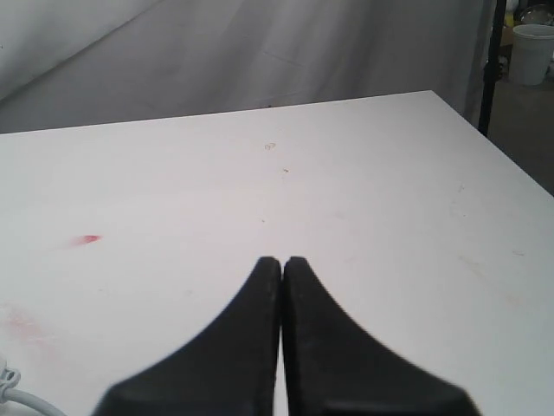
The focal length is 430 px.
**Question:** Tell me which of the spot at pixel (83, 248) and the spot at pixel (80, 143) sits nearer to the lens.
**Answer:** spot at pixel (83, 248)

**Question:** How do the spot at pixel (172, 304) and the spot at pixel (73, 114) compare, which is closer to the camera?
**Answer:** spot at pixel (172, 304)

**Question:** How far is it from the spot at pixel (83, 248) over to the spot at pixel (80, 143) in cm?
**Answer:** 25

